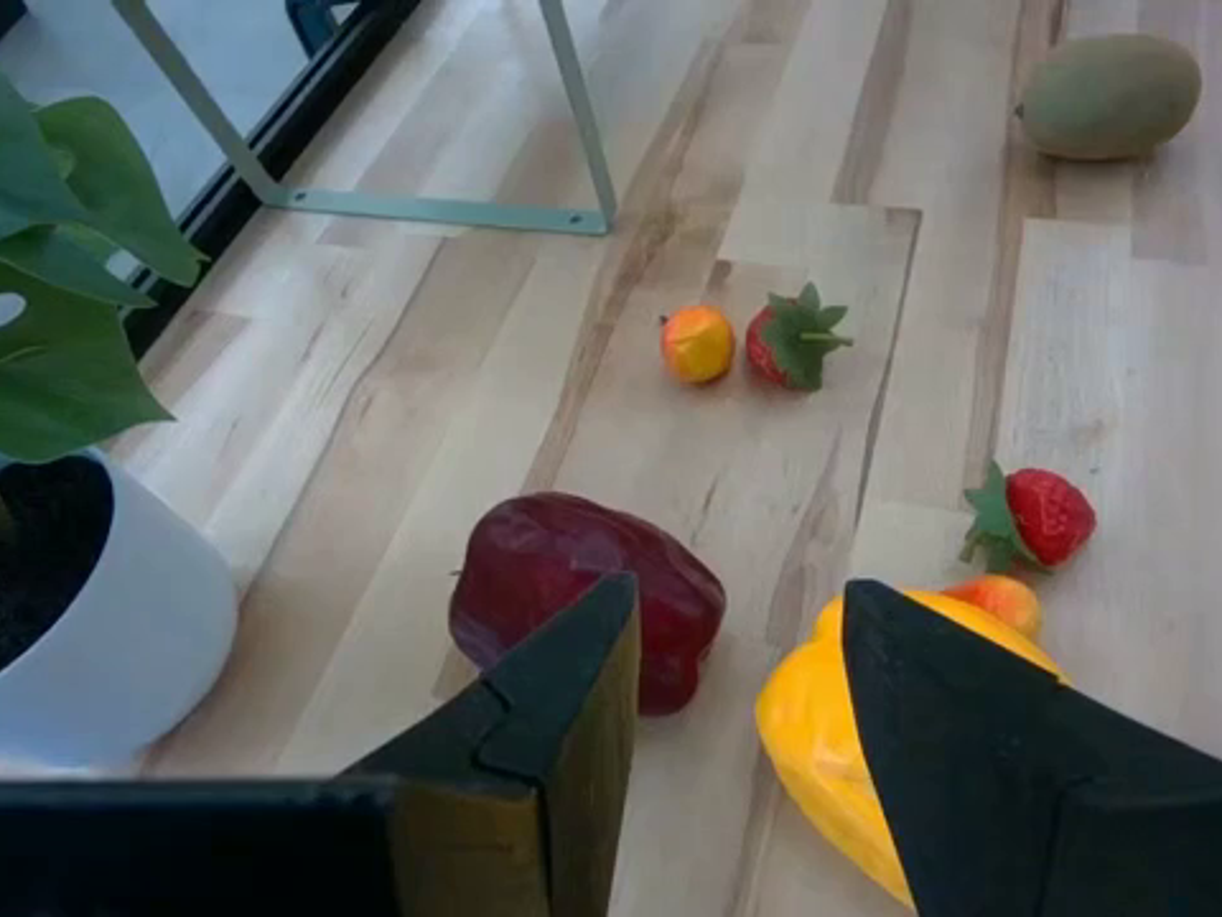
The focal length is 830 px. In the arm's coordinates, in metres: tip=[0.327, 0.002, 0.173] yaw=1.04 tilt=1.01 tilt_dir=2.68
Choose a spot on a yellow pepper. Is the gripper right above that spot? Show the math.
Yellow pepper: pixel (803, 704)
Where the gripper would land: (769, 875)
Offset right in the image ≈ 0.012 m
Offset up in the image ≈ 0.028 m
Image right, in the arm's axes = (cos(yaw), sin(yaw)) = (cos(1.04), sin(1.04)) = (0.506, 0.862)
Image up, in the arm's axes = (-sin(yaw), cos(yaw)) = (-0.862, 0.506)
Move = offset right × image right + offset up × image up = 0.012 × (0.506, 0.862) + 0.028 × (-0.862, 0.506) = (-0.018, 0.025) m
Target = tip + move = (0.327, 0.002) + (-0.018, 0.025) = (0.309, 0.027) m
Length of the move = √((-0.018)² + 0.025²) = 0.031 m
Lined up (within 0.02 m)? 0.031 ≥ 0.02, so no
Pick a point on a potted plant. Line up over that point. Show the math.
Potted plant: pixel (39, 594)
Where the gripper would land: (769, 875)
Offset right in the image ≈ -0.215 m
Offset up in the image ≈ 0.071 m
Image right, in the arm's axes = (cos(yaw), sin(yaw)) = (cos(1.04), sin(1.04)) = (0.506, 0.862)
Image up, in the arm's axes = (-sin(yaw), cos(yaw)) = (-0.862, 0.506)
Move = offset right × image right + offset up × image up = -0.215 × (0.506, 0.862) + 0.071 × (-0.862, 0.506) = (-0.170, -0.149) m
Target = tip + move = (0.327, 0.002) + (-0.170, -0.149) = (0.157, -0.147) m
Length of the move = √((-0.170)² + (-0.149)²) = 0.226 m
Lined up before moving (within 0.02 m)? 0.226 ≥ 0.02, so no
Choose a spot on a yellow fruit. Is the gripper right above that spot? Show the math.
Yellow fruit: pixel (696, 342)
Where the gripper would land: (769, 875)
Offset right in the image ≈ -0.013 m
Offset up in the image ≈ 0.186 m
Image right, in the arm's axes = (cos(yaw), sin(yaw)) = (cos(1.04), sin(1.04)) = (0.506, 0.862)
Image up, in the arm's axes = (-sin(yaw), cos(yaw)) = (-0.862, 0.506)
Move = offset right × image right + offset up × image up = -0.013 × (0.506, 0.862) + 0.186 × (-0.862, 0.506) = (-0.167, 0.083) m
Target = tip + move = (0.327, 0.002) + (-0.167, 0.083) = (0.160, 0.085) m
Length of the move = √((-0.167)² + 0.083²) = 0.186 m
Lined up (within 0.02 m)? 0.186 ≥ 0.02, so no
